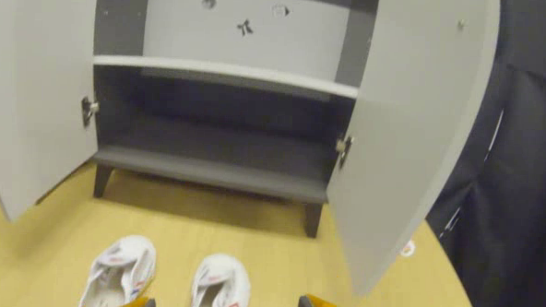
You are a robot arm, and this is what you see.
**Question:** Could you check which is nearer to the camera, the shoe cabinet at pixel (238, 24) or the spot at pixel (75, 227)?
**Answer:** The spot at pixel (75, 227)

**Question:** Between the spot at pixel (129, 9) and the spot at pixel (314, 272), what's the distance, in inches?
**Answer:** 29.1 in

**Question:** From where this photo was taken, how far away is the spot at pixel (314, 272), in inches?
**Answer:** 19.7 in

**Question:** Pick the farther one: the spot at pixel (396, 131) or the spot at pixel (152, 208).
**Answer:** The spot at pixel (152, 208)

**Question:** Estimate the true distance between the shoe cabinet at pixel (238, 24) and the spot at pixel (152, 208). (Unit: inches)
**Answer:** 21.0 in

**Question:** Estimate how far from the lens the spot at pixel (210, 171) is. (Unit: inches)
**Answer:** 21.4 in

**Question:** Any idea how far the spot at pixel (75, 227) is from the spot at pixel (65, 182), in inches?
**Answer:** 7.8 in

